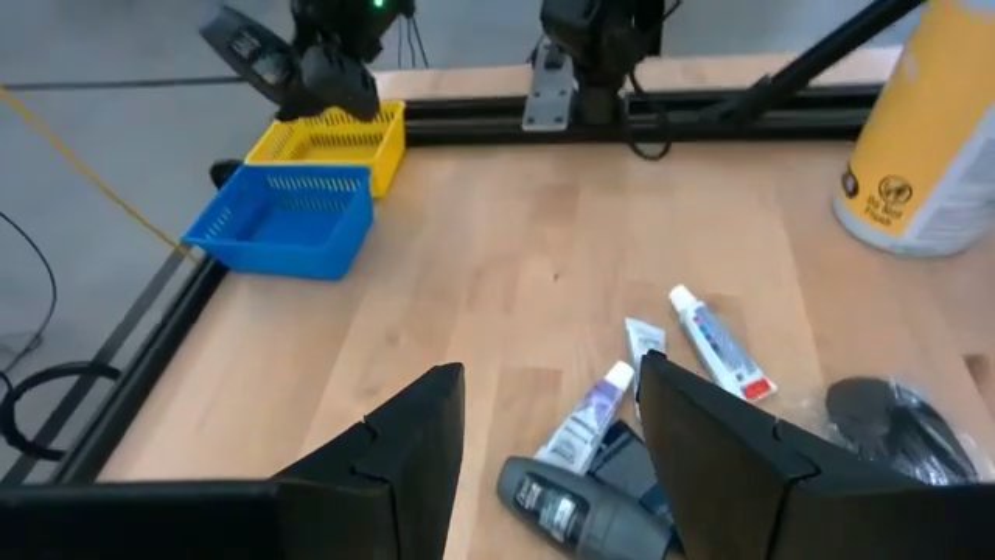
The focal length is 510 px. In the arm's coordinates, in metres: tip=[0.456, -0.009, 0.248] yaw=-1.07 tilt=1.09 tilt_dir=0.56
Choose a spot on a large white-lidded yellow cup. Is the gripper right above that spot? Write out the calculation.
Large white-lidded yellow cup: pixel (918, 140)
Spot straight below the gripper: below the picture
Gap right in the picture ≈ 0.271 m
Gap up in the picture ≈ 0.253 m
Picture right, in the arm's axes = (cos(yaw), sin(yaw)) = (cos(-1.07), sin(-1.07)) = (0.480, -0.877)
Picture up, in the arm's axes = (-sin(yaw), cos(yaw)) = (0.877, 0.480)
Move = gap right * picture right + gap up * picture up = 0.271 * (0.480, -0.877) + 0.253 * (0.877, 0.480) = (0.352, -0.116) m
Target = tip + move = (0.456, -0.009) + (0.352, -0.116) = (0.808, -0.125) m
Distance to move = sqrt(0.352^2 + (-0.116)^2) = 0.371 m
Lined up (within 0.02 m)? 0.371 >= 0.02, so no
